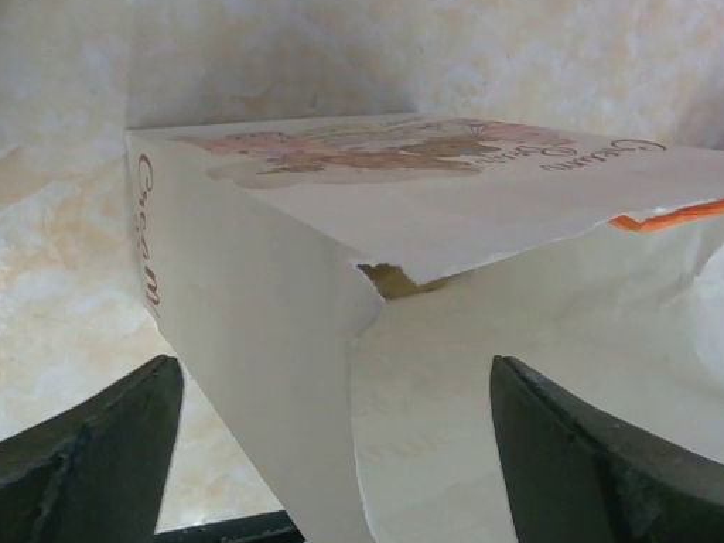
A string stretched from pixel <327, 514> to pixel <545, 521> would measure 95 mm.
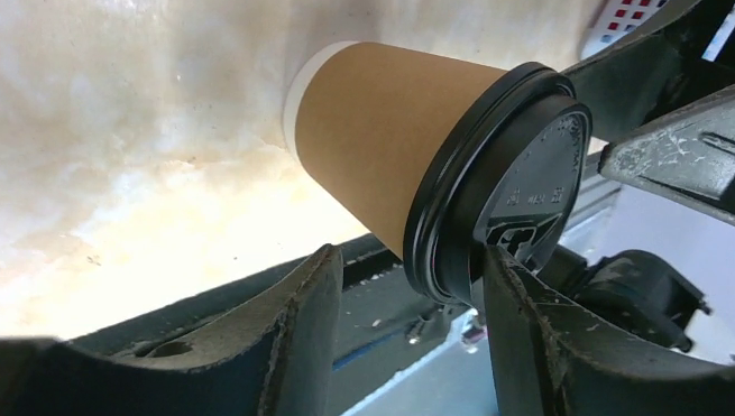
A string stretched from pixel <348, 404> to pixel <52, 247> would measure 243 mm.
